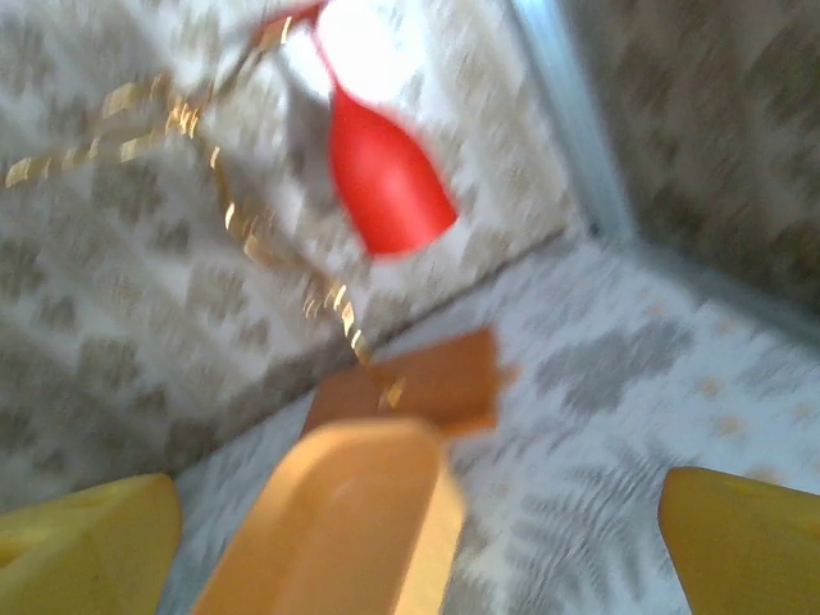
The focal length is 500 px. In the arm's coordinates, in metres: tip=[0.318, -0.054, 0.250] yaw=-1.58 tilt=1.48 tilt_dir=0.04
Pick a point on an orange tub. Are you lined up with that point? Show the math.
Orange tub: pixel (349, 532)
Where the gripper would land if lowered vertically: below the picture
Error right in the picture ≈ -0.180 m
Error up in the picture ≈ 0.187 m
Picture right, in the arm's axes = (cos(yaw), sin(yaw)) = (cos(-1.58), sin(-1.58)) = (-0.009, -1.000)
Picture up, in the arm's axes = (-sin(yaw), cos(yaw)) = (1.000, -0.009)
Move = error right * picture right + error up * picture up = -0.180 * (-0.009, -1.000) + 0.187 * (1.000, -0.009) = (0.189, 0.178) m
Goal = tip + move = (0.318, -0.054) + (0.189, 0.178) = (0.507, 0.124) m
Length of the move = sqrt(0.189^2 + 0.178^2) = 0.260 m
Lined up (within 0.02 m)? 0.260 >= 0.02, so no
